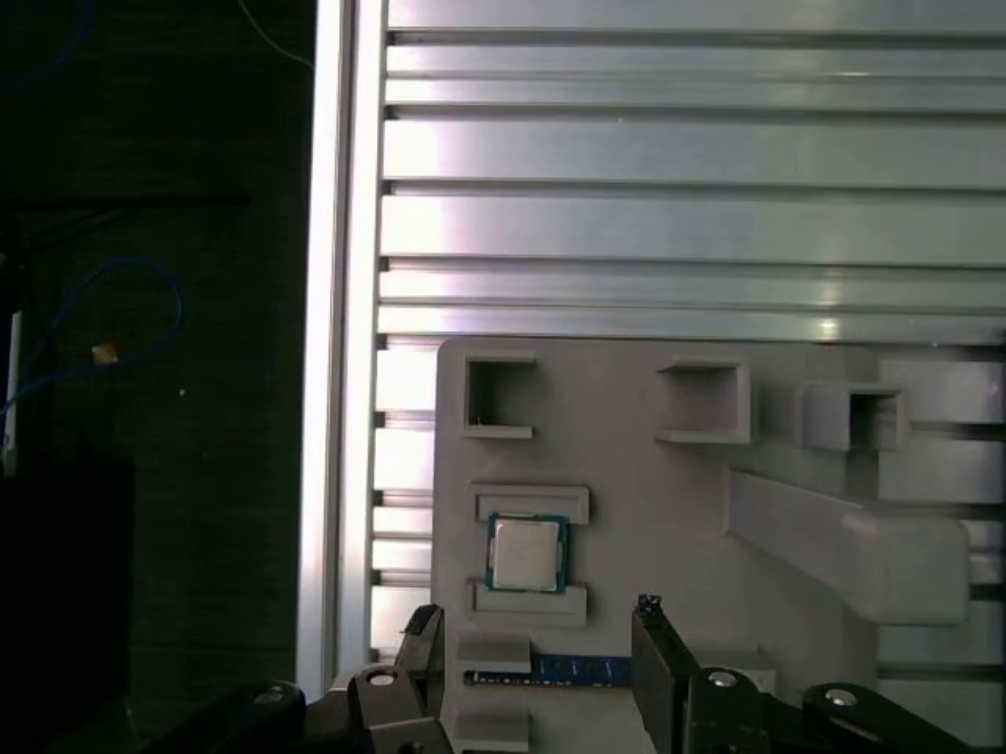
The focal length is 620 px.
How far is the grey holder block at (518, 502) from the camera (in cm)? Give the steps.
Physical size ≈ 5.4 cm
Opposite edges: (474, 501), (588, 505)
Size in pixels = √((588 - 474)² + (505 - 501)²) = 114 px
Distance from the camera = focal length × physical size / size in pixels = 620 × 5.4 / 114 = 29.4 cm
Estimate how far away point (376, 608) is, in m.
0.316
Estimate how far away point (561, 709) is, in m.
0.304
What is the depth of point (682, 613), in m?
0.304
